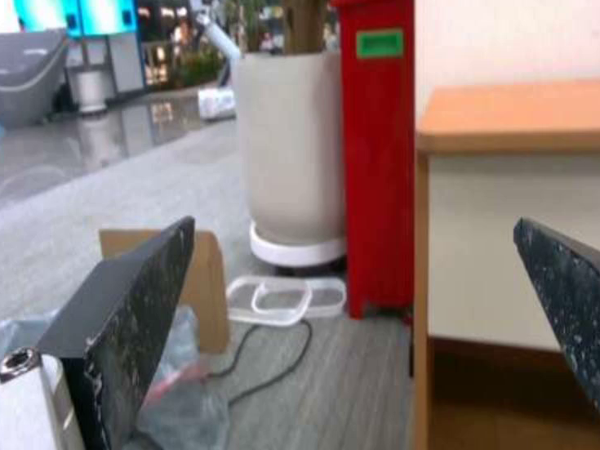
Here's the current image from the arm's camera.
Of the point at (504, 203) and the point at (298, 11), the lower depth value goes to the point at (504, 203).
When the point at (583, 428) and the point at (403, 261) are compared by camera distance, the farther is the point at (403, 261).
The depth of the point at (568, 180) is 0.329 meters.
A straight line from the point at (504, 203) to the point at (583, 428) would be 0.399 meters long.
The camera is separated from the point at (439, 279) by 0.393 meters.
